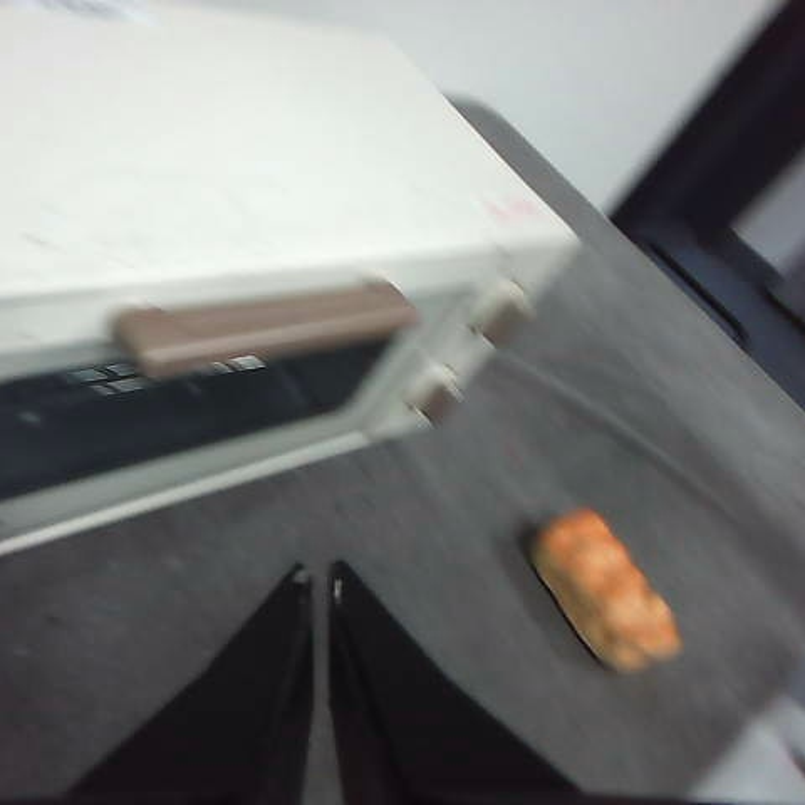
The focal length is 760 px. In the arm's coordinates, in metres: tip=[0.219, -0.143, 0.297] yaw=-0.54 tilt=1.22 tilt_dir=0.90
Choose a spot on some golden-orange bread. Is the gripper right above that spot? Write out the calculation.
Golden-orange bread: at (619, 616)
Going straight down, the gripper lands: below the picture
Gap right in the picture ≈ 0.289 m
Gap up in the picture ≈ 0.201 m
Picture right, in the arm's axes = (cos(yaw), sin(yaw)) = (cos(-0.54), sin(-0.54)) = (0.858, -0.514)
Picture up, in the arm's axes = (-sin(yaw), cos(yaw)) = (0.514, 0.858)
Move = gap right · picture right + gap up · picture up = 0.289 · (0.858, -0.514) + 0.201 · (0.514, 0.858) = (0.351, 0.024) m
New position = tip + move = (0.219, -0.143) + (0.351, 0.024) = (0.570, -0.119) m
Distance to move = √(0.351² + 0.024²) = 0.352 m
Lined up (within 0.02 m)? 0.352 ≥ 0.02, so no
